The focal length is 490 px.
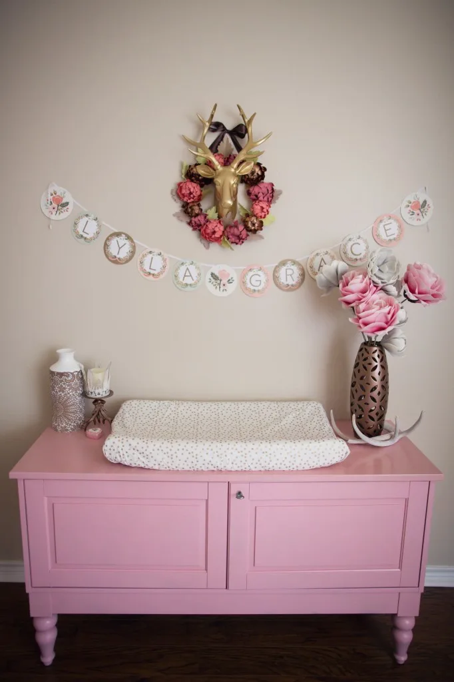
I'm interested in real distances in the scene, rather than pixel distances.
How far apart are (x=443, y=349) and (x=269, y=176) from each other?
1012 millimetres

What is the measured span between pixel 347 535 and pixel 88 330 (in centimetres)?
125

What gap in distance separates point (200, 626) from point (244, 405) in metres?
0.88

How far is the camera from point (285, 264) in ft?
6.42

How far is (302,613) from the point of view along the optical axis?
5.56 feet

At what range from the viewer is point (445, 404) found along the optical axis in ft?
6.86

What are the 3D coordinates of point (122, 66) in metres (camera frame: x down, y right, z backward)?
(-1.03, -0.39, -1.83)

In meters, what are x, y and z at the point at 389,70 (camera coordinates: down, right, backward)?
(-1.03, 0.62, -1.87)

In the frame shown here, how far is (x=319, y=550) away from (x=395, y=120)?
1.62m

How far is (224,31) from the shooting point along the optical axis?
1822 mm

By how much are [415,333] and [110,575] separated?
149 cm

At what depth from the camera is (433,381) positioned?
6.79 ft

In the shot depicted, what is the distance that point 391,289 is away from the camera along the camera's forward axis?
1.72 meters

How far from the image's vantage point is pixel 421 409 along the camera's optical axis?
209 centimetres

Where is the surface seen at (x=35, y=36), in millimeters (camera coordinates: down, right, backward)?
(-1126, -709, -1810)

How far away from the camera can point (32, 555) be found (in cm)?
165

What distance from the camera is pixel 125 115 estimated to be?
6.08 feet

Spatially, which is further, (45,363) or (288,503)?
(45,363)

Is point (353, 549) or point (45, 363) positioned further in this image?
point (45, 363)

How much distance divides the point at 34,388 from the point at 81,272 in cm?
53
